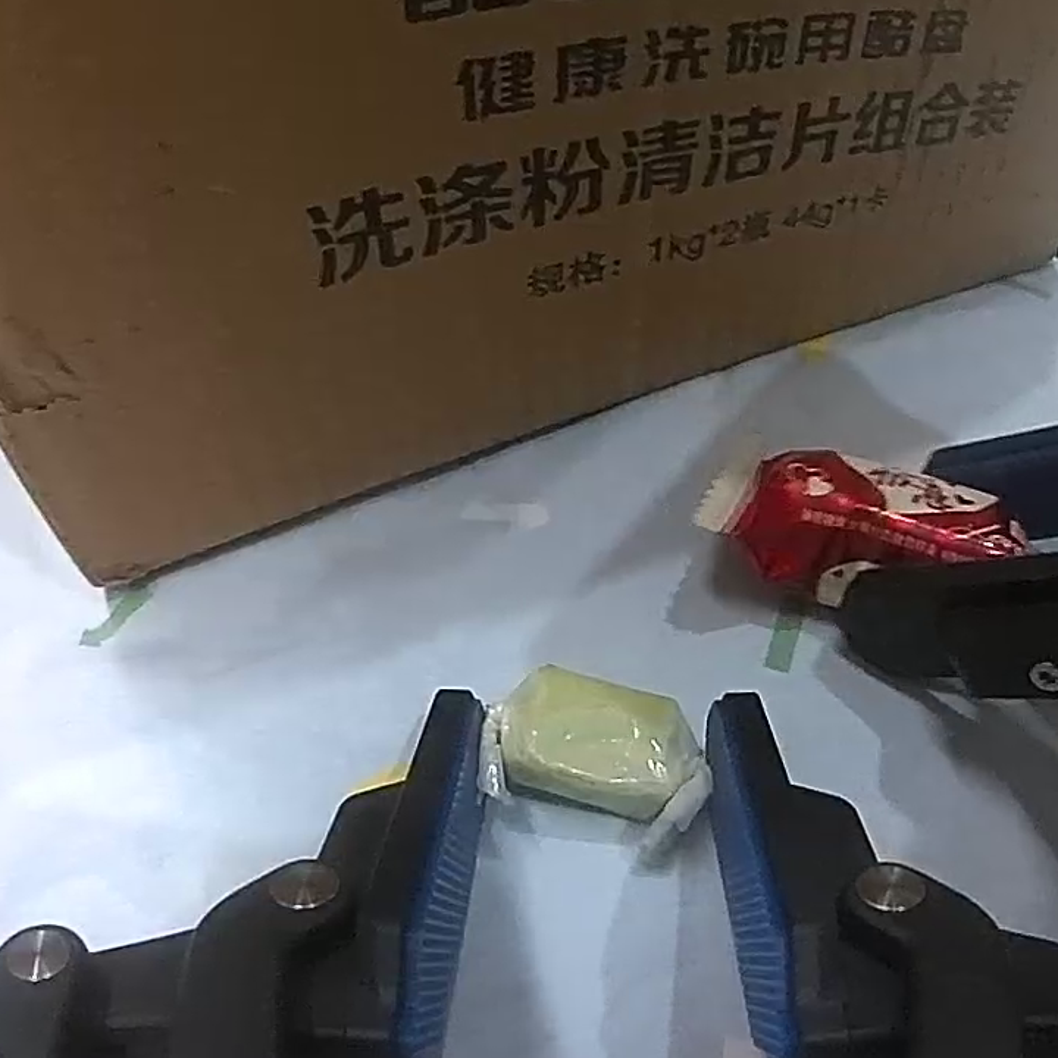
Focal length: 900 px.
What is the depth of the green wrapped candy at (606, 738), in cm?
12.4
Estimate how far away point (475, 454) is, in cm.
16.2
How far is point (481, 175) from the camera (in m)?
0.116
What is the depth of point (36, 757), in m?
0.121
